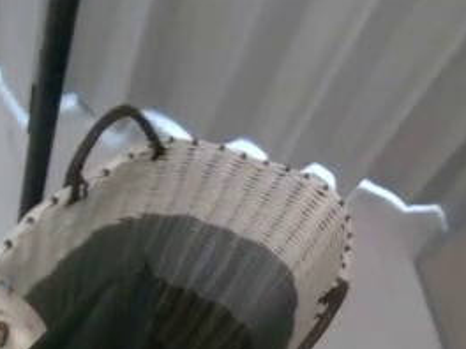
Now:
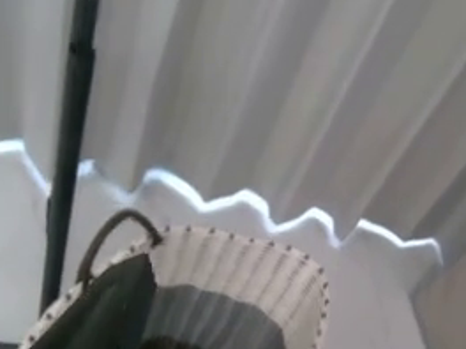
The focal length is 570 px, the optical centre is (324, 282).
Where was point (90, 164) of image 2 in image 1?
[74, 99]
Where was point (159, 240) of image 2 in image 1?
[161, 153]
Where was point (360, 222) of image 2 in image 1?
[363, 183]
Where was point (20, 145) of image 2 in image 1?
out of view
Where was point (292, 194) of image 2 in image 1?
[293, 145]
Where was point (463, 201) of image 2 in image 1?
out of view
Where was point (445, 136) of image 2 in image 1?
[461, 88]
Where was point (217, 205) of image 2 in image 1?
hidden
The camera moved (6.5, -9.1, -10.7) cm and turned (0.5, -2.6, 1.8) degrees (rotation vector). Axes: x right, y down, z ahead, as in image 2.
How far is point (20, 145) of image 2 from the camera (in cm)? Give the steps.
Same point in image 1: out of view, so can't triangulate
Depth by eye ≈ 133.5 cm
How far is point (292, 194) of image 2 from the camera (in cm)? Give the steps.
Same point in image 1: (293, 145)
Lens distortion: small
Corrected for the turn = (293, 145) rotated by (-0.5, 2.6, -1.8) degrees = (315, 151)
Shift in y = 151 - 194 = -43 px
Pixels from centre = 151 - 282 = -131 px
Depth = (focal length × move down - pixels from centre × move ahead) / shift = (570 × (-9.1) - (-131) × (-10.7)) / (-43) = (-5187 - 1401.7) / (-43) = -6588.7 / (-43) = 153.2 cm
